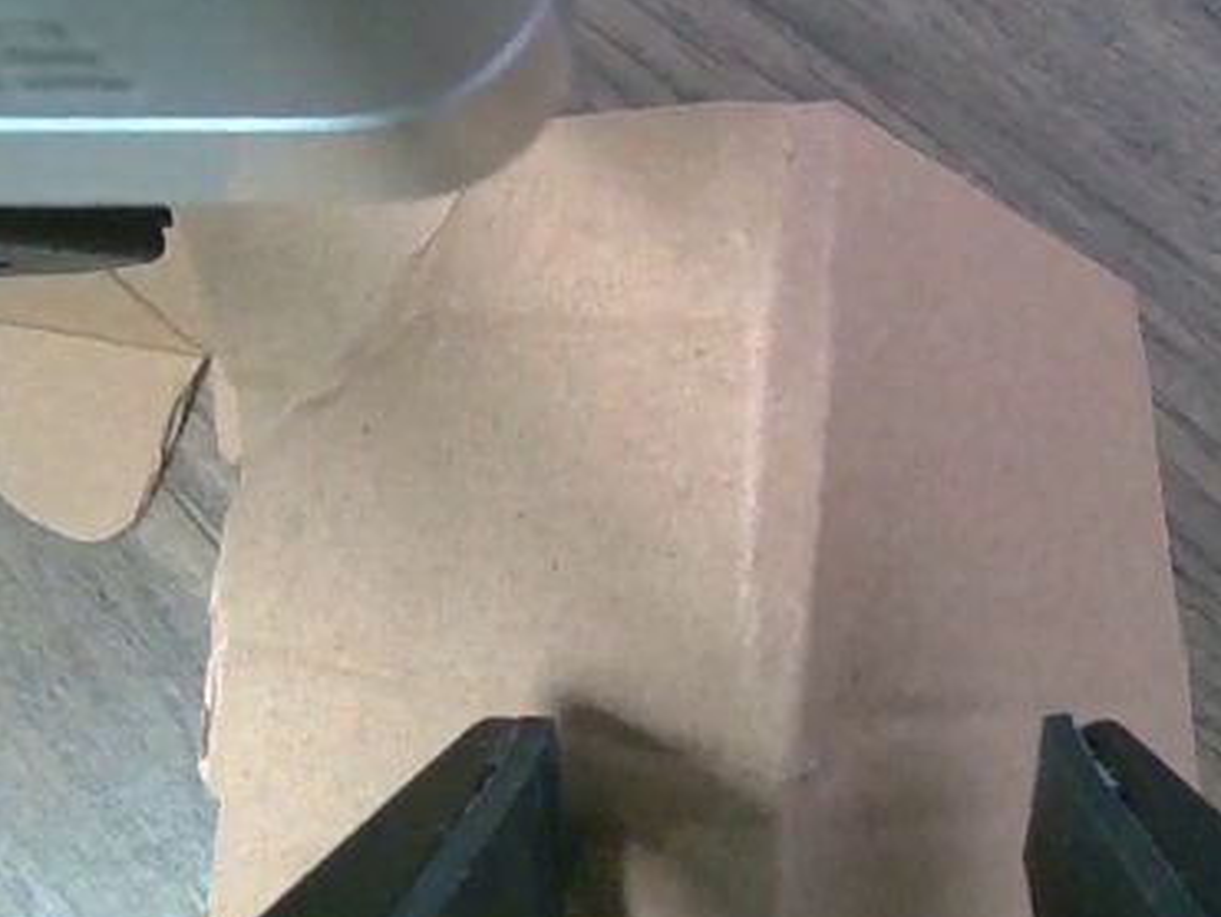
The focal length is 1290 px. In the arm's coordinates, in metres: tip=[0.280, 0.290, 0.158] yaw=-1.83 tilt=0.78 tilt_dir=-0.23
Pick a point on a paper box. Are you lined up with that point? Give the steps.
Paper box: at (721, 446)
Going straight down, the gripper lands at: (797, 797)
Gap right in the picture ≈ -0.005 m
Gap up in the picture ≈ 0.023 m
Picture right, in the arm's axes = (cos(yaw), sin(yaw)) = (cos(-1.83), sin(-1.83)) = (-0.256, -0.967)
Picture up, in the arm's axes = (-sin(yaw), cos(yaw)) = (0.967, -0.256)
Move = gap right × picture right + gap up × picture up = -0.005 × (-0.256, -0.967) + 0.023 × (0.967, -0.256) = (0.024, -0.001) m
Goal = tip + move = (0.280, 0.290) + (0.024, -0.001) = (0.304, 0.289) m
Distance to move = √(0.024² + (-0.001)²) = 0.024 m
Lined up (within 0.02 m)? 0.024 ≥ 0.02, so no
